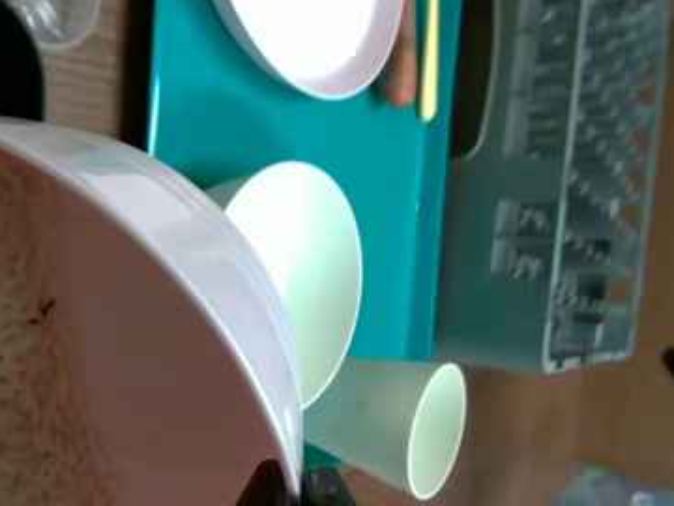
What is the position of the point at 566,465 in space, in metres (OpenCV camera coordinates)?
(0.389, 0.362, 1.044)

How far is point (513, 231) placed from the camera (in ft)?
1.63

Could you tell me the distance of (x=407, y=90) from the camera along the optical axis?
0.41 meters

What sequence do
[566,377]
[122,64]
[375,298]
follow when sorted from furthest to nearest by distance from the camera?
[566,377], [375,298], [122,64]

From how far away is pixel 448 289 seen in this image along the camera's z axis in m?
0.52

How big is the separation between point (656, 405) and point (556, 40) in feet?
2.72

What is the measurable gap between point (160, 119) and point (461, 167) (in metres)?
0.32

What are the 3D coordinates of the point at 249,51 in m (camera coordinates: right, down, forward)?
(-0.043, -0.098, 0.298)

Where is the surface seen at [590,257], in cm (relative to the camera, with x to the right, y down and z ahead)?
(30.3, 0.6, 75.0)

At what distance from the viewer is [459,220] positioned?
1.702 ft

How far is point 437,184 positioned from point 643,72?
0.49m

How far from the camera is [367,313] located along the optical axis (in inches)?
17.29

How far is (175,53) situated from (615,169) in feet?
2.07

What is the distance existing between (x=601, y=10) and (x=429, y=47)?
0.26 meters

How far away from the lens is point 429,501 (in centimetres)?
56.9

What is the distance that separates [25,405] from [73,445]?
1.5cm

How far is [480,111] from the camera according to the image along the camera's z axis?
0.52 meters

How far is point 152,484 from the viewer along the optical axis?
139 mm

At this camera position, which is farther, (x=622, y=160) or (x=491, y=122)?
(x=622, y=160)

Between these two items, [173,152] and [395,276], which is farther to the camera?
[395,276]

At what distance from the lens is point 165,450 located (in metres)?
0.14

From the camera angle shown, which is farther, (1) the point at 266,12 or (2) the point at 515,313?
(2) the point at 515,313

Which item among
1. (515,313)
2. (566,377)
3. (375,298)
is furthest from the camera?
(566,377)
